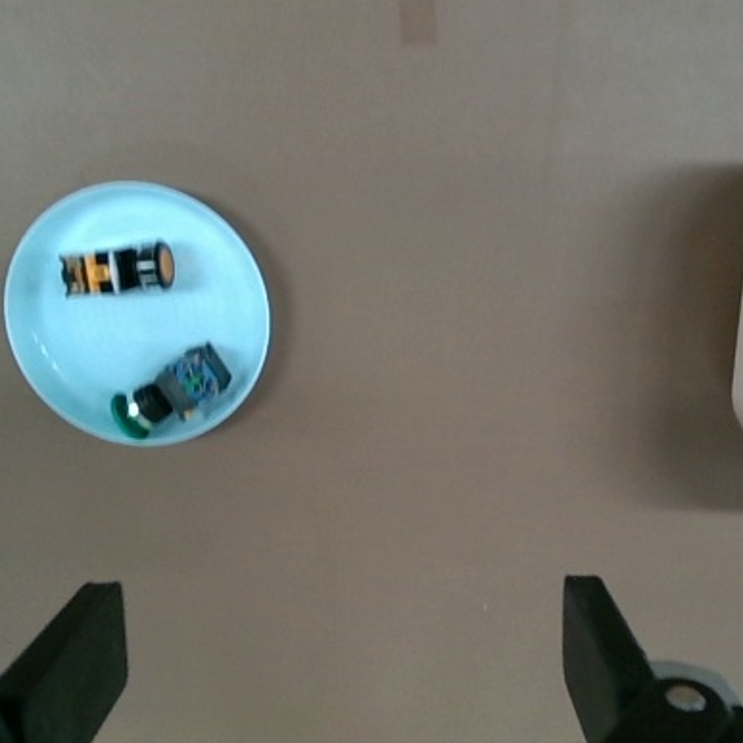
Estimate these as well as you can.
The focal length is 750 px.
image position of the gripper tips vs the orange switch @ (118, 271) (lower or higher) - Lower
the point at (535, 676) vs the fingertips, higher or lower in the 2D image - Lower
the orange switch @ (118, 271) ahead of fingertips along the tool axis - 32.6 centimetres
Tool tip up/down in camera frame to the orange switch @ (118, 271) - Up
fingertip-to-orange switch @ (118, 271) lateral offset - 17.1 centimetres to the left
